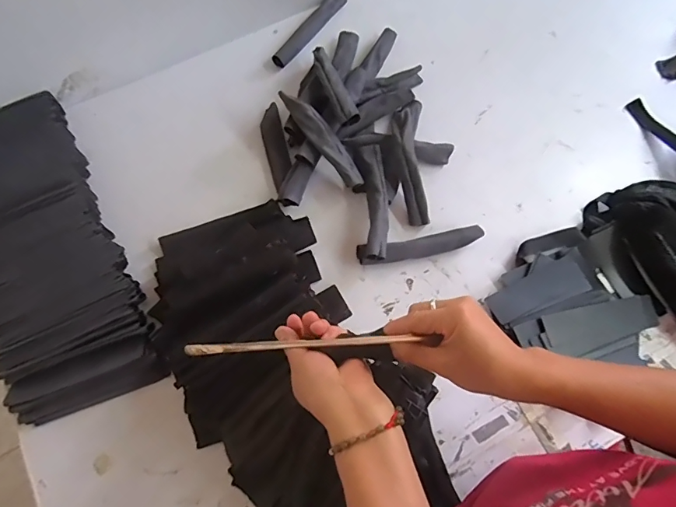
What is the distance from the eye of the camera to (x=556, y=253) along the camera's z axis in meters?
0.673

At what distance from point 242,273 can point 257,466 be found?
24.9 centimetres

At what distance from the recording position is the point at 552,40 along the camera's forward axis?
83.6cm

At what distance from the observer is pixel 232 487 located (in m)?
0.587

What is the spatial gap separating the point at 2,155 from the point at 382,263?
23.86 inches

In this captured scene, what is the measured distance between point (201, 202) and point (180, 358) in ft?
0.871

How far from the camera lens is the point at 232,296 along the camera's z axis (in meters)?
0.612

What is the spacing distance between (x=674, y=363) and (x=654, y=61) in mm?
549

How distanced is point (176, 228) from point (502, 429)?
571mm

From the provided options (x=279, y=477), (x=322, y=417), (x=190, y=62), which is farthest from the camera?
(x=190, y=62)

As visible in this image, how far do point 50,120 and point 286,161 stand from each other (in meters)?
0.384

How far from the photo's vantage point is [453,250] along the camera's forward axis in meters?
0.676

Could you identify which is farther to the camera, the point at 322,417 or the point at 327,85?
the point at 327,85

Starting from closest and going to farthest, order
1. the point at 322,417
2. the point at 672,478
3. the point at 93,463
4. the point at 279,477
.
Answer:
the point at 672,478 → the point at 322,417 → the point at 279,477 → the point at 93,463

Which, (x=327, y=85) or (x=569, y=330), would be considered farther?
(x=327, y=85)

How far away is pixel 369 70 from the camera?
2.552 feet

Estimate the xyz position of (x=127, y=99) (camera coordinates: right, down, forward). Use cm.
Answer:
(-37.7, -27.7, 80.4)

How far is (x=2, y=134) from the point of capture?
709 mm

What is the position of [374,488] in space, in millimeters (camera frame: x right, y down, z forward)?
(28, 180, 340)

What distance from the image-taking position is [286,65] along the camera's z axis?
786 millimetres

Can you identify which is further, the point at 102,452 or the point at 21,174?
the point at 21,174

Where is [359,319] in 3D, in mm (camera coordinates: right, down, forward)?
(32, 98, 653)

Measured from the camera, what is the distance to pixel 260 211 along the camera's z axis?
66.6 centimetres
